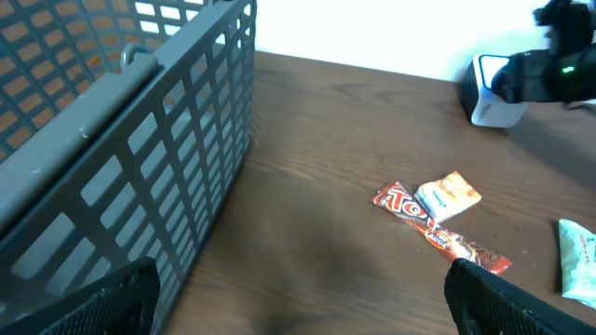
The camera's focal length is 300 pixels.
Estimate how far the packet at (394,199) sits to the left or right of the gripper tips. I need it in millimeters. Roughly is fine. Number only. Positive means left. -128
